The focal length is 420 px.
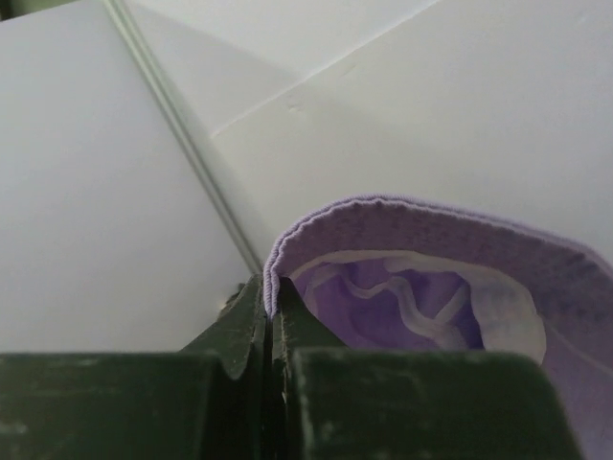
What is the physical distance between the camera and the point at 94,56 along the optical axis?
76.3 cm

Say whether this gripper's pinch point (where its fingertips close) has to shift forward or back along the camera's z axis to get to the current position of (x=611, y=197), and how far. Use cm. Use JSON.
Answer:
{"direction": "forward", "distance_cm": 16.7}

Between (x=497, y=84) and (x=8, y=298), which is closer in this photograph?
(x=497, y=84)

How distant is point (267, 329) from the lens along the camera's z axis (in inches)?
3.77

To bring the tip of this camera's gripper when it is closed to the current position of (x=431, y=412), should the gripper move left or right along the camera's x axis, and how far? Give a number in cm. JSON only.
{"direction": "right", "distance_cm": 2.3}

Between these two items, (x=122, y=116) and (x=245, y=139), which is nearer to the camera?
(x=245, y=139)

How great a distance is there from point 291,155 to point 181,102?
0.330 meters

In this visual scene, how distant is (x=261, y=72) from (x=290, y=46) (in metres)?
0.075

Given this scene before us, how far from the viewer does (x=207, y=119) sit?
2.494 ft

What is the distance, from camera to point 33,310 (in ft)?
2.282

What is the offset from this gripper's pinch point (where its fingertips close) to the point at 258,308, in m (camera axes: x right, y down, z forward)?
(0.001, 0.001, -0.041)

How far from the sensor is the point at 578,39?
0.957 feet

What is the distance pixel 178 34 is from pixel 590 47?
613 millimetres

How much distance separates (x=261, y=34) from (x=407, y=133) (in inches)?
9.83

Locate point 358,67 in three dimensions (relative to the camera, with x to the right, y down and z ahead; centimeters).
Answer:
(5.5, -17.2, 44.6)

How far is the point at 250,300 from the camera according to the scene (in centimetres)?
11.5

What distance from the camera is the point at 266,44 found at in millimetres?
542

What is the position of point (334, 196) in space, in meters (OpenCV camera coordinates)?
(0.038, -0.046, 0.581)

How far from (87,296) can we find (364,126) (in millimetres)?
596

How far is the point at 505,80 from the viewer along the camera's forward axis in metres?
0.339

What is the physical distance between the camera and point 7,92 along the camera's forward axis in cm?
68.6

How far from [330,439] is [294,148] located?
581 millimetres

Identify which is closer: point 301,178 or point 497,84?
point 497,84

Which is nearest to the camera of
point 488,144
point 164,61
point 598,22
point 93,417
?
point 93,417

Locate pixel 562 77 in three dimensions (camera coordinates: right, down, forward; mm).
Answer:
(183, -109, 309)

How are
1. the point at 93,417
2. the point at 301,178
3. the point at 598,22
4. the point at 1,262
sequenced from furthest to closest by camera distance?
the point at 1,262 → the point at 301,178 → the point at 598,22 → the point at 93,417

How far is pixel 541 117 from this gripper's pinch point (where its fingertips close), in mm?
285
